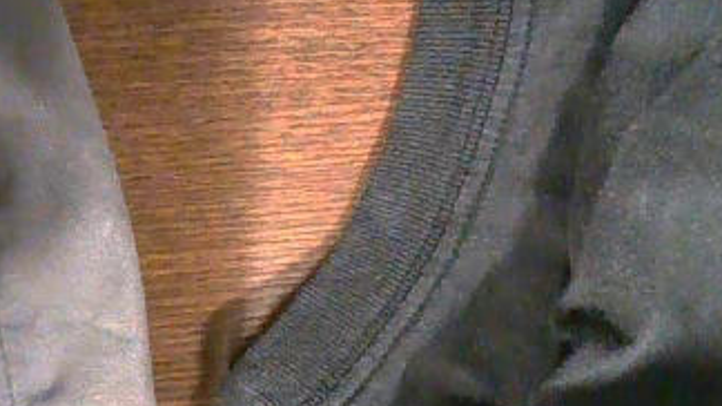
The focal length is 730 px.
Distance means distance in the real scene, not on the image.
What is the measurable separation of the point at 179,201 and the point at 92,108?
1.80 inches

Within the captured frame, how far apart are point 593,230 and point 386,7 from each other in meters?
0.067

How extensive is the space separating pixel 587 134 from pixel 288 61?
6.7 cm

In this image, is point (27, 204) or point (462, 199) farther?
point (462, 199)

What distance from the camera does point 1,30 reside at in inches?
4.57

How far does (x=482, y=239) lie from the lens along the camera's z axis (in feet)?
0.550

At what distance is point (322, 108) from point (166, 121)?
0.112 feet

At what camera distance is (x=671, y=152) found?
0.495ft

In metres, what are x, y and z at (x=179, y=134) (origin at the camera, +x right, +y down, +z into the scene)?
(-0.039, -0.015, 0.170)

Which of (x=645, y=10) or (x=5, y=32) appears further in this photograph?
(x=645, y=10)

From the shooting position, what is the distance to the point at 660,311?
6.29 inches

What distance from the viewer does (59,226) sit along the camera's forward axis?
13.5cm

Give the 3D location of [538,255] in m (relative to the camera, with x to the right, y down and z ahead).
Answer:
(0.042, 0.012, 0.166)

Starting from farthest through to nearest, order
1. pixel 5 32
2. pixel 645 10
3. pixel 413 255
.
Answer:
1. pixel 413 255
2. pixel 645 10
3. pixel 5 32

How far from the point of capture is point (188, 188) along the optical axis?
17.3cm

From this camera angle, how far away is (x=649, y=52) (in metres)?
0.148

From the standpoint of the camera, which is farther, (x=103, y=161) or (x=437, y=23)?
(x=437, y=23)

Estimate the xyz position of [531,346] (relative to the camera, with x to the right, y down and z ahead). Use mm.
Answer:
(42, 35, 171)

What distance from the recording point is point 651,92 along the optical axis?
5.92 inches

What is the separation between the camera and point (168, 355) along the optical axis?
185 millimetres

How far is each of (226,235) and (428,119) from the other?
5.4 centimetres

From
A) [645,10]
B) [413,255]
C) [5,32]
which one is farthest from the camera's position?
[413,255]
